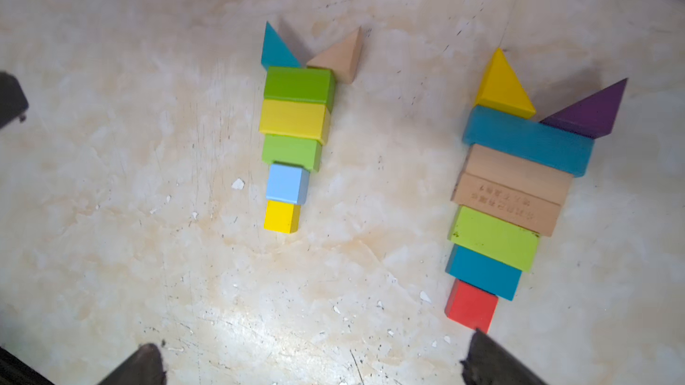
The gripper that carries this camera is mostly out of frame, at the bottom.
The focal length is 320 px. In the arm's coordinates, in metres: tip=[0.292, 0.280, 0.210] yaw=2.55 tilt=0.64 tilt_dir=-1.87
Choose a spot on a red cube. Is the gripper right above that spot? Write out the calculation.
Red cube: pixel (472, 303)
Going straight down, the gripper lands at: (363, 274)
Gap right in the picture ≈ 0.086 m
Gap up in the picture ≈ -0.015 m
Picture right, in the arm's axes = (cos(yaw), sin(yaw)) = (cos(2.55), sin(2.55)) = (-0.830, 0.558)
Picture up, in the arm's axes = (-sin(yaw), cos(yaw)) = (-0.558, -0.830)
Move = gap right · picture right + gap up · picture up = 0.086 · (-0.830, 0.558) + (-0.015) · (-0.558, -0.830) = (-0.063, 0.060) m
Target = tip + move = (0.292, 0.280) + (-0.063, 0.060) = (0.229, 0.340) m
Length of the move = √((-0.063)² + 0.060²) = 0.087 m
Lined up (within 0.02 m)? 0.087 ≥ 0.02, so no
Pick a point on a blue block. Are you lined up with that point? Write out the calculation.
Blue block: pixel (540, 143)
Going straight down, the gripper lands at: (363, 274)
Gap right in the picture ≈ 0.143 m
Gap up in the picture ≈ 0.102 m
Picture right, in the arm's axes = (cos(yaw), sin(yaw)) = (cos(2.55), sin(2.55)) = (-0.830, 0.558)
Picture up, in the arm's axes = (-sin(yaw), cos(yaw)) = (-0.558, -0.830)
Move = gap right · picture right + gap up · picture up = 0.143 · (-0.830, 0.558) + 0.102 · (-0.558, -0.830) = (-0.176, -0.005) m
Target = tip + move = (0.292, 0.280) + (-0.176, -0.005) = (0.116, 0.275) m
Length of the move = √((-0.176)² + (-0.005)²) = 0.176 m
Lined up (within 0.02 m)? 0.176 ≥ 0.02, so no
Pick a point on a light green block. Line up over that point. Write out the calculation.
Light green block: pixel (506, 242)
Going straight down, the gripper lands at: (363, 274)
Gap right in the picture ≈ 0.114 m
Gap up in the picture ≈ 0.028 m
Picture right, in the arm's axes = (cos(yaw), sin(yaw)) = (cos(2.55), sin(2.55)) = (-0.830, 0.558)
Picture up, in the arm's axes = (-sin(yaw), cos(yaw)) = (-0.558, -0.830)
Move = gap right · picture right + gap up · picture up = 0.114 · (-0.830, 0.558) + 0.028 · (-0.558, -0.830) = (-0.110, 0.040) m
Target = tip + move = (0.292, 0.280) + (-0.110, 0.040) = (0.182, 0.320) m
Length of the move = √((-0.110)² + 0.040²) = 0.117 m
Lined up to begin with (within 0.02 m)? 0.117 ≥ 0.02, so no
